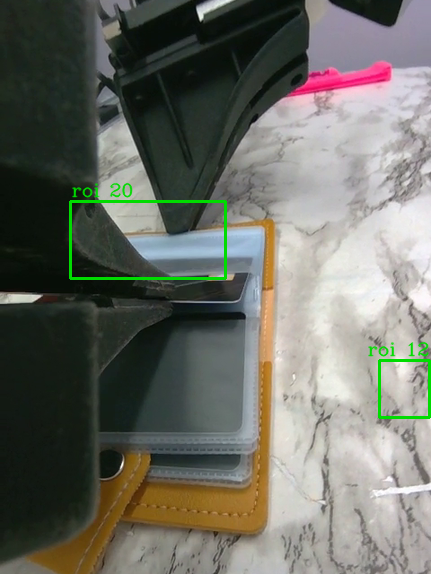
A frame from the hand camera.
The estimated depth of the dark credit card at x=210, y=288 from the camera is 17.5cm.
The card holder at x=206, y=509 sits 10.4cm from the camera.
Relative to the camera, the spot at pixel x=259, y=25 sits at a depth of 19.4cm.
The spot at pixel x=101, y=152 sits 37.7cm from the camera.
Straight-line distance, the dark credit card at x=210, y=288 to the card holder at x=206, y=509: 9.4cm.
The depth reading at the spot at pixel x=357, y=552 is 9.4cm.
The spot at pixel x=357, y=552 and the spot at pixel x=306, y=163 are 25.5cm apart.
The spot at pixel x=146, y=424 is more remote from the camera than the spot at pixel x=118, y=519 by 2.2cm.
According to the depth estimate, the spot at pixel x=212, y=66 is 20.7cm from the camera.
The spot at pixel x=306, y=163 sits 29.3cm from the camera.
